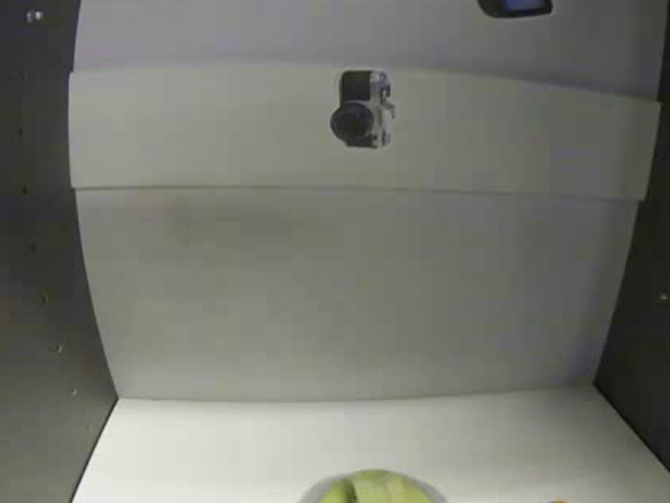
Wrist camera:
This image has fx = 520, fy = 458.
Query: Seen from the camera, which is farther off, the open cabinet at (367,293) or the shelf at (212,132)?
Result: Farther: the open cabinet
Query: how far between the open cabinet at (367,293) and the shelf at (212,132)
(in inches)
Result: ~6.0 in
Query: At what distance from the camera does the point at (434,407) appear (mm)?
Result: About 362 mm.
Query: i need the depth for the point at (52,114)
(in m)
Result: Around 0.242 m.
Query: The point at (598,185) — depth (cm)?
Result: It's about 30.9 cm away.
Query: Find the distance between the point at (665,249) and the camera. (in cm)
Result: It's 28.5 cm away.
